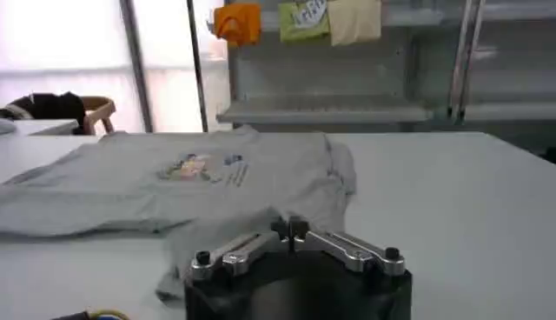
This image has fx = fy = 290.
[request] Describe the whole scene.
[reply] A grey garment with a printed design lies spread out on a white table, with a gripper's metal and black jaws in the foreground. Behind the table are grey shelves with orange, yellow-green and beige cloths hanging from them. Bright, pale panels and part of a wooden chair are visible on the left.
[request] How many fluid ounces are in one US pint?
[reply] 16 fluid ounces
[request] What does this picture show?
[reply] It shows a robot gripper in front of a grey printed garment lying on a white table, with shelves and hanging cloths behind.
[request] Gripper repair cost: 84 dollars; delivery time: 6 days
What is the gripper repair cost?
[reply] 84 dollars
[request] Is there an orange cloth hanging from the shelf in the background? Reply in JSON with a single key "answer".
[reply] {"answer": "yes"}
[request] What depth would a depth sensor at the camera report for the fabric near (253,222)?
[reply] 32.6 cm
